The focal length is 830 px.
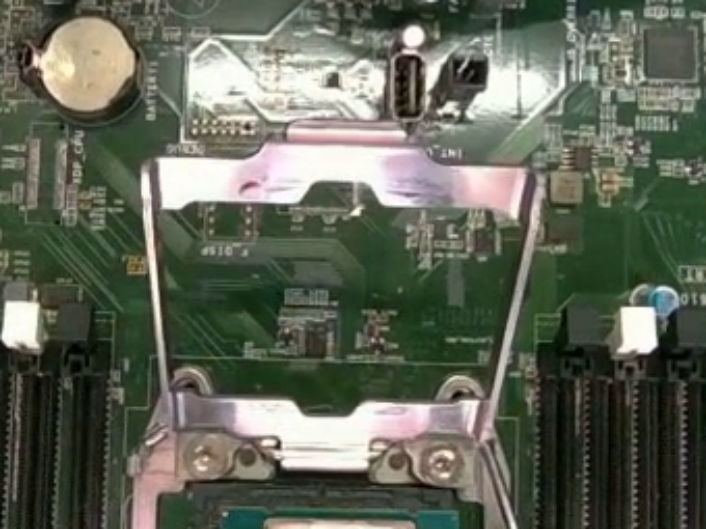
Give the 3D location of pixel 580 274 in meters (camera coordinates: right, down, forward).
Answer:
(0.047, 0.002, 0.175)

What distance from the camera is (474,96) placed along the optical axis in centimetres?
17.4

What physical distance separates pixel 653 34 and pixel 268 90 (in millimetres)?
83

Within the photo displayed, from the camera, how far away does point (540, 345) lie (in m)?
0.17

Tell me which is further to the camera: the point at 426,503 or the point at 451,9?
the point at 451,9

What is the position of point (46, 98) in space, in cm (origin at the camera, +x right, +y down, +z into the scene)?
(-6.4, -3.4, 16.7)

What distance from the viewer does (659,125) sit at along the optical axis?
0.590 feet

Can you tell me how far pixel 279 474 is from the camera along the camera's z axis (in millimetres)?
163

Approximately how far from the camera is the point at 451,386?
0.557 ft

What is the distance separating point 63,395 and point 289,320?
48 mm

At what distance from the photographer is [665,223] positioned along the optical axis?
17.8cm

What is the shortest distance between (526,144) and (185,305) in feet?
0.26

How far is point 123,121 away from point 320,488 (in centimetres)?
8.6

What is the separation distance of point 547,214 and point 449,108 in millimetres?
30

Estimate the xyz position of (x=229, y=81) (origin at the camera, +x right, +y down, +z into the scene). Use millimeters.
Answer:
(-26, -38, 173)

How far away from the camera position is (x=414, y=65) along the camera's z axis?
165 millimetres

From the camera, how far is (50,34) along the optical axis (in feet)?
0.54

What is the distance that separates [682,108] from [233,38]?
0.316 ft

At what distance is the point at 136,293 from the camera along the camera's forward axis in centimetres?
16.7
